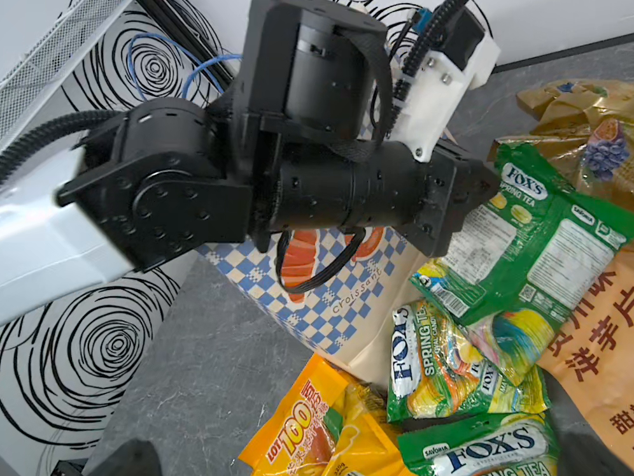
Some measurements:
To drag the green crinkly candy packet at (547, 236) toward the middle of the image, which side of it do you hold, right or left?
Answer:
left
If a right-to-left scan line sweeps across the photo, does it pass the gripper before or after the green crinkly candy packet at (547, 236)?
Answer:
after
